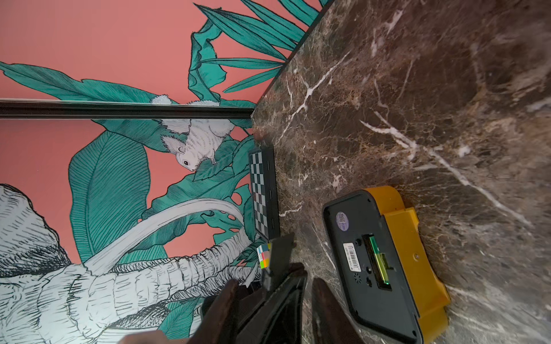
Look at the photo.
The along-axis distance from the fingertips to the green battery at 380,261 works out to 9.0 cm.
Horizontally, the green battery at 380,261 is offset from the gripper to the right.
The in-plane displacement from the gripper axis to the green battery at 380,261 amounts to 11.7 cm right and 8.6 cm down.
